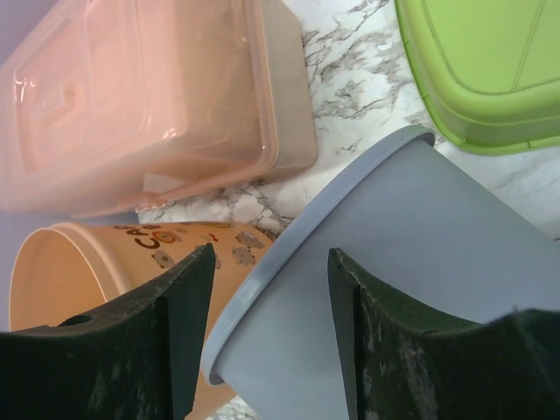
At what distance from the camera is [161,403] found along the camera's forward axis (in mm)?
88

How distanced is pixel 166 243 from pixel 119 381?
262 mm

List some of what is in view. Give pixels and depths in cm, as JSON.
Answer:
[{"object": "grey wall", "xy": [402, 262], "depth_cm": 17.3}]

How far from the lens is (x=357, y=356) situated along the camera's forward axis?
9.2cm

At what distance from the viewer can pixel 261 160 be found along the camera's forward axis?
318mm

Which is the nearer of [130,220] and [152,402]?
[152,402]

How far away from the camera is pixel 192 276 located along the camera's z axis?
4.66 inches

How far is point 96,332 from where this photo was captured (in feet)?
0.207

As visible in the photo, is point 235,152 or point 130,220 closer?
point 235,152

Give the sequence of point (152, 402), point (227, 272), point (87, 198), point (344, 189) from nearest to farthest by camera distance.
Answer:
1. point (152, 402)
2. point (344, 189)
3. point (227, 272)
4. point (87, 198)

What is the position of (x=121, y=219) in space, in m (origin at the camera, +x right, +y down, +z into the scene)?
(-0.312, 0.013, 0.658)

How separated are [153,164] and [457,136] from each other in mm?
280

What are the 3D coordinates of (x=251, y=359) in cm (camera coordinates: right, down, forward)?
(-1.6, 7.7, 18.0)

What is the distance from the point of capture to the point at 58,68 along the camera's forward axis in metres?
0.350

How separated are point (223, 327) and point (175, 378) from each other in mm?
78

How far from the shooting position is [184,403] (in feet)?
0.350

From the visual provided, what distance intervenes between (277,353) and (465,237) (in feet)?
0.377

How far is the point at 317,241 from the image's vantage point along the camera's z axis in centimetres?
16.6
